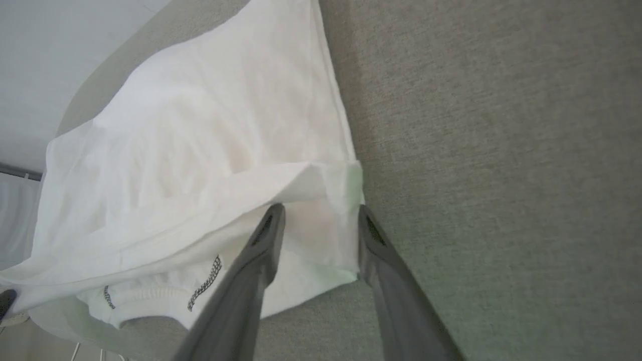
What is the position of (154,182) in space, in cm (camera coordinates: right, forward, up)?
(-11.2, 16.7, -0.2)

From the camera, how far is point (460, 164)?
0.105 meters

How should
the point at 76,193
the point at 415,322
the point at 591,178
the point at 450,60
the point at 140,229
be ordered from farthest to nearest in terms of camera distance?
the point at 76,193, the point at 140,229, the point at 450,60, the point at 591,178, the point at 415,322

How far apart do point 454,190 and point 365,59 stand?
3.29 inches

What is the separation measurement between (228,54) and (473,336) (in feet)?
0.633

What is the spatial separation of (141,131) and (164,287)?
117mm

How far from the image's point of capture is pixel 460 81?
111 mm

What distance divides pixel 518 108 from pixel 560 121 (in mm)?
15

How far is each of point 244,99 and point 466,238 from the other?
13.2 cm

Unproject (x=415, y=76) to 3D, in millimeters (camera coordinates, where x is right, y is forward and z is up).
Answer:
(48, 121, 50)

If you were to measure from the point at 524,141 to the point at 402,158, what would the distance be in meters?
0.048

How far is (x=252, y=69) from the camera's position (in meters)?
0.145

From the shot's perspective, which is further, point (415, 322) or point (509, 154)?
point (509, 154)

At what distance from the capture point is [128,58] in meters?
0.333

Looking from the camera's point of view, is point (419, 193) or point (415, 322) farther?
point (419, 193)

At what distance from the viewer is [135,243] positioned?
16.4 centimetres

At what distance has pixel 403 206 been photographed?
0.371 feet

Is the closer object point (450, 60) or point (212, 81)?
point (450, 60)

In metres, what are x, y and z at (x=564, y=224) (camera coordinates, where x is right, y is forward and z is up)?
(0.090, 0.087, -0.017)

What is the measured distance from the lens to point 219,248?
140 millimetres

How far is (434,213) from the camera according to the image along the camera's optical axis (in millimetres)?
107

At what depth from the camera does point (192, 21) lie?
25.4 cm

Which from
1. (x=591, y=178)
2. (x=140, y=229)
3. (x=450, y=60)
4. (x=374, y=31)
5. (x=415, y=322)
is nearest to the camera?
(x=415, y=322)
